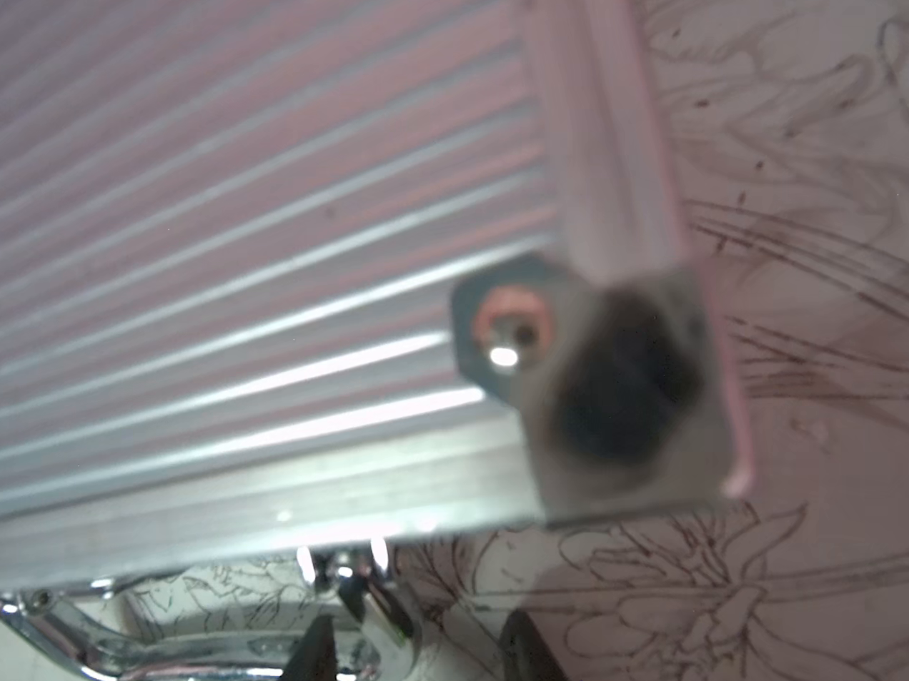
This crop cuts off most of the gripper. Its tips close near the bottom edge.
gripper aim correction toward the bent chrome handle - 49 millimeters left, 29 millimeters down
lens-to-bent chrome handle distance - 123 millimeters
